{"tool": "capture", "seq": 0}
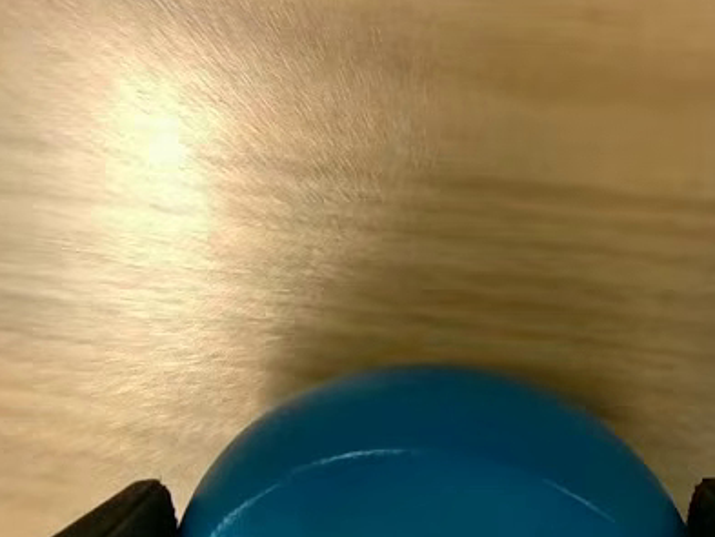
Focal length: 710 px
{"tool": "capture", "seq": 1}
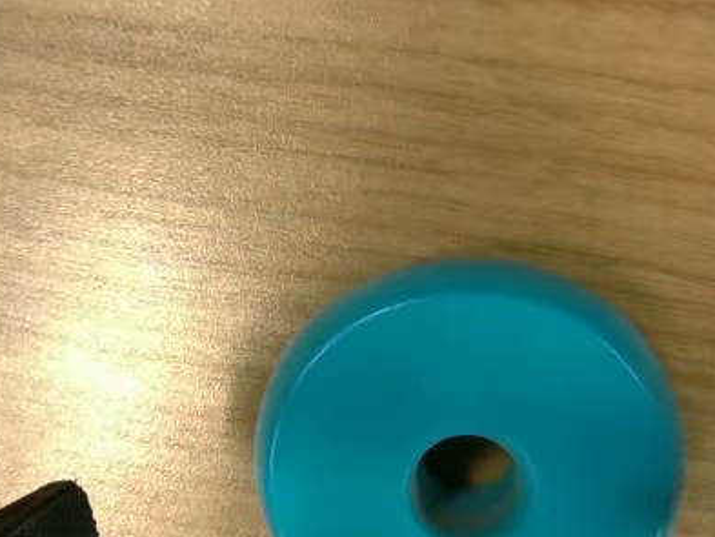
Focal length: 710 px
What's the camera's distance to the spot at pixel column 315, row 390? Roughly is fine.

Roughly 10 cm from the viewpoint.

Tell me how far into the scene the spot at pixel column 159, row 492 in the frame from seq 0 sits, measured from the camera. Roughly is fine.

Maybe 9 cm.

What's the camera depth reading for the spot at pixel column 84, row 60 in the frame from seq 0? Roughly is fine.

10 cm or so.

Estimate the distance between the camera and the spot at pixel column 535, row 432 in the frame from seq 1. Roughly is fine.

The camera is 9 cm from the spot at pixel column 535, row 432 in the frame from seq 1.

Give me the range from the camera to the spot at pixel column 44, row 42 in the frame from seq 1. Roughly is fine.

Estimated at 12 cm.

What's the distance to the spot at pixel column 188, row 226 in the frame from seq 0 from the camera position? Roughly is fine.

11 cm, roughly.

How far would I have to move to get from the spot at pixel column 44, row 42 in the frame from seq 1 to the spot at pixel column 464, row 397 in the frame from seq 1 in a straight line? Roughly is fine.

9 cm

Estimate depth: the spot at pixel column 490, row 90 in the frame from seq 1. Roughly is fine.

11 cm, roughly.

